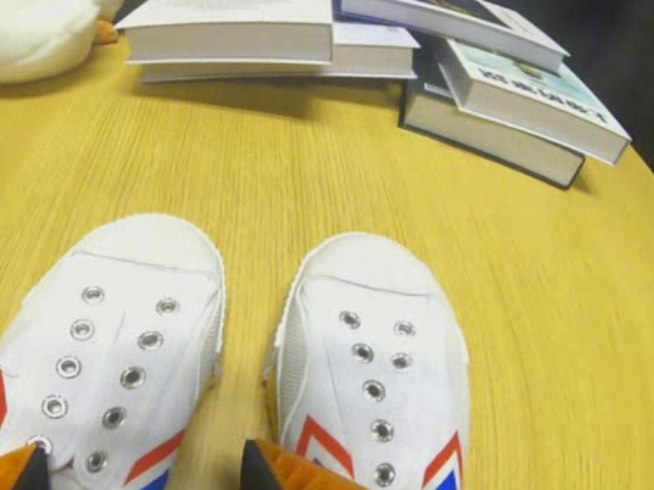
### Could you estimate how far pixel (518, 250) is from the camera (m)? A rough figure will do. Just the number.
0.32

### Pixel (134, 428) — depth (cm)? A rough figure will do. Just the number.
14

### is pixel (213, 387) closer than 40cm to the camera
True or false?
True

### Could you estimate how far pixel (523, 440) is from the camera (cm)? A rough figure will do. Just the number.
22

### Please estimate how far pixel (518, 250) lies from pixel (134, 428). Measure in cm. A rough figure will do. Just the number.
28

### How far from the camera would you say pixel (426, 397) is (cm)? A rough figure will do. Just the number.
17

